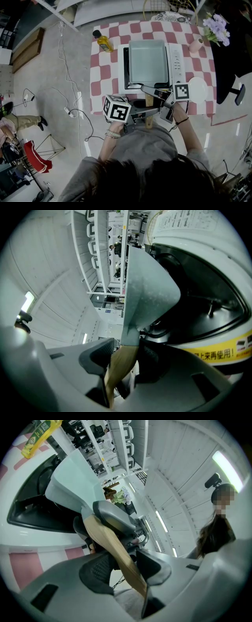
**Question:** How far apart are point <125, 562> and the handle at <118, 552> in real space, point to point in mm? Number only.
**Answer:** 19

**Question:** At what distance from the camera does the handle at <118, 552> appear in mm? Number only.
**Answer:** 80

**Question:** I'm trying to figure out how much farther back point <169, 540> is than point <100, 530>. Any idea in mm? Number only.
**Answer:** 3214

